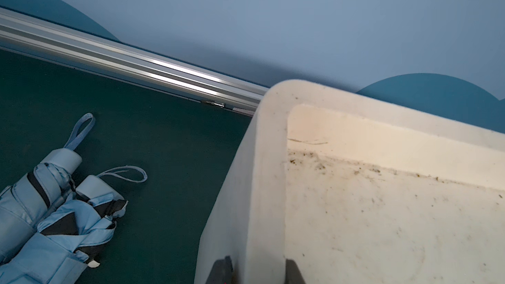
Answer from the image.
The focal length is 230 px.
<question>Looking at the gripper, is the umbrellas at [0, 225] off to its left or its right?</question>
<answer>Left</answer>
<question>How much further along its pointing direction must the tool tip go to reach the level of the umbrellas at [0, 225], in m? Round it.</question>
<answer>About 0.11 m</answer>
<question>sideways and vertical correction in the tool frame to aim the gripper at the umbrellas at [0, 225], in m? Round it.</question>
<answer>0.26 m left, then 0.09 m down</answer>
